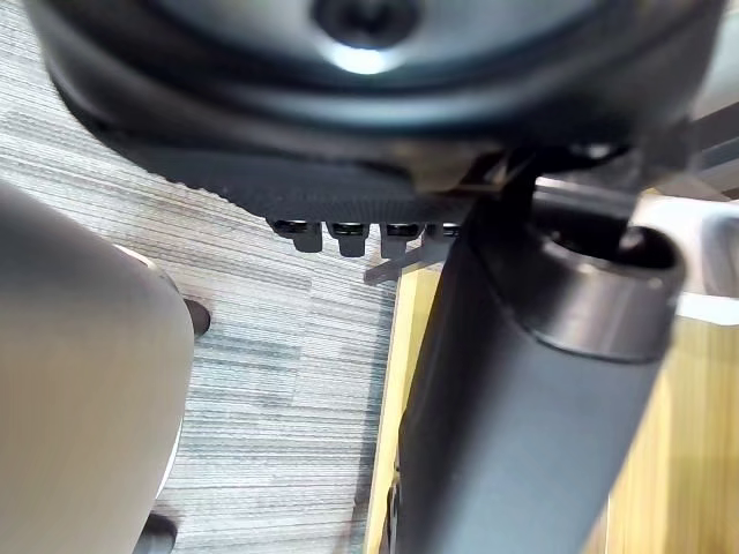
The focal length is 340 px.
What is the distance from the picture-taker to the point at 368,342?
64.2 centimetres

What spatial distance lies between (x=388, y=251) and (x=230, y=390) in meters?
0.50

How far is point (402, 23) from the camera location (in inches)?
1.33

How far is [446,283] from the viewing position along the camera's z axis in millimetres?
53

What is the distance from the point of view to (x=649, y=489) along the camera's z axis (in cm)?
25.2

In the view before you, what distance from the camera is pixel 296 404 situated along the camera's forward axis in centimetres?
57.8

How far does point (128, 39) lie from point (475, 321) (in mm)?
51

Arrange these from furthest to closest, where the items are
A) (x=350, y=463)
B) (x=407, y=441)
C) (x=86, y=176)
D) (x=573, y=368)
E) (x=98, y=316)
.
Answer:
(x=350, y=463) > (x=86, y=176) > (x=98, y=316) > (x=407, y=441) > (x=573, y=368)

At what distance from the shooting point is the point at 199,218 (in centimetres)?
52.7

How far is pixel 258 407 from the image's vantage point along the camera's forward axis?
1.807 feet

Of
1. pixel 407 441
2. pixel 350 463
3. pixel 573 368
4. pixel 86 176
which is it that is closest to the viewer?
pixel 573 368

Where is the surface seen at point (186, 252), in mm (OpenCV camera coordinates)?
(-298, -66, 517)

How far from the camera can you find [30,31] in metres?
0.44

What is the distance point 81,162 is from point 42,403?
0.51 meters

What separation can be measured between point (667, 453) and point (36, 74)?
2.708 ft

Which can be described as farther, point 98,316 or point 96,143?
point 96,143

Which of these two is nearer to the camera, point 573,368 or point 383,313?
point 573,368

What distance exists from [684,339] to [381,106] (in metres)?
0.35

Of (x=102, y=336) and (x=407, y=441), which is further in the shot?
(x=102, y=336)

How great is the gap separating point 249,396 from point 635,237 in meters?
0.58

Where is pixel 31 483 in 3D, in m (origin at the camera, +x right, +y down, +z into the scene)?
(-0.115, 0.061, 0.108)

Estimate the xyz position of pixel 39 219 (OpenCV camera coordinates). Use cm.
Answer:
(-12.8, -2.8, 12.6)

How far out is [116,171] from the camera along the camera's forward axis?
482mm
